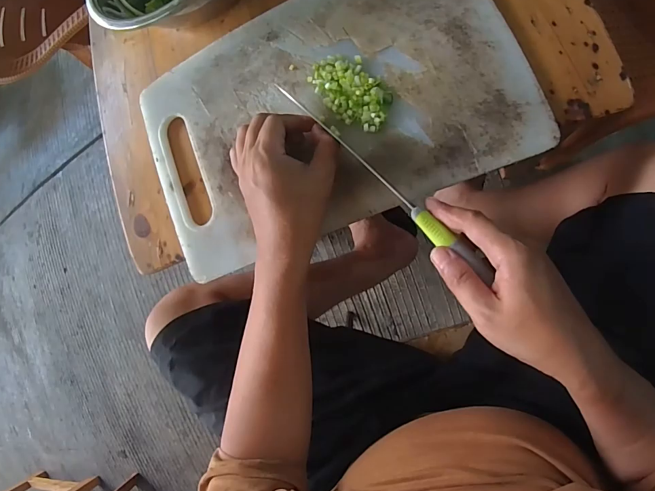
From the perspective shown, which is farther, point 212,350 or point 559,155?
point 559,155

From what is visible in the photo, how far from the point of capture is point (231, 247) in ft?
1.39

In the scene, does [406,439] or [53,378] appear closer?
[406,439]

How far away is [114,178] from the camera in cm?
48.3

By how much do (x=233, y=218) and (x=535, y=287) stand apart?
0.967 feet

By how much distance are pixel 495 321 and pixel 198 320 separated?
377 mm

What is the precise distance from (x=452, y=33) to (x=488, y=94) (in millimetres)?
69

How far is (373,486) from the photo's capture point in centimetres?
30.9

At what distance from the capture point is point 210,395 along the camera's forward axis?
1.576 feet

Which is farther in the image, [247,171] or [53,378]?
[53,378]

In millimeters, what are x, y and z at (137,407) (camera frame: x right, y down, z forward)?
(-644, 537, 1229)

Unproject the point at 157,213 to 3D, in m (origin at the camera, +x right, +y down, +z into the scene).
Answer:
(-0.198, -0.040, 0.458)

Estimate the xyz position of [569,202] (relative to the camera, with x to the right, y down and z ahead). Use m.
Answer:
(0.298, -0.058, 0.452)

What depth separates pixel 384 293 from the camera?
981 mm

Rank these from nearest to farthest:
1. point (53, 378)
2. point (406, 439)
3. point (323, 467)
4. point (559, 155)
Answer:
1. point (406, 439)
2. point (323, 467)
3. point (559, 155)
4. point (53, 378)

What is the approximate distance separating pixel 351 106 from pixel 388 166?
65 millimetres

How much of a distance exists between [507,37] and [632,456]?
391 mm

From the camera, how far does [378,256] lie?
0.72m

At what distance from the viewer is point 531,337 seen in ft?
0.82

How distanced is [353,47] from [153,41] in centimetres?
26.6

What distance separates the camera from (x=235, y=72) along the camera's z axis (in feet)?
1.35

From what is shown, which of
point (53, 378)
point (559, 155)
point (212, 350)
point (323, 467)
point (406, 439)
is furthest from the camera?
point (53, 378)

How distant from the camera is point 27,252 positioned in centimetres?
136.8
